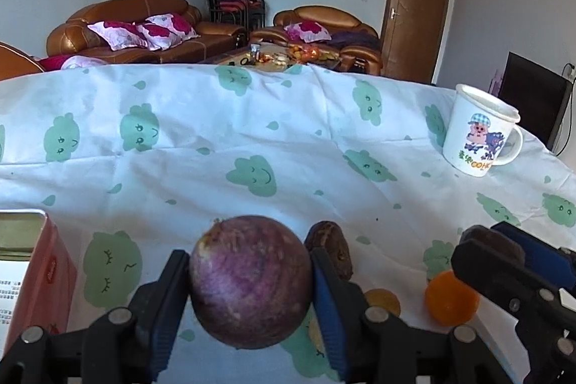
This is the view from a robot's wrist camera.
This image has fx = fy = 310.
Q1. How far is the orange @ (450, 301) away from the large purplish round fruit @ (250, 267)?
A1. Roughly 5.6 inches

Q2. distance from camera to the orange @ (450, 301)?
A2. Roughly 5.8 inches

Q3. how wide the large purplish round fruit @ (250, 267) is?
A3. Roughly 1.6 inches

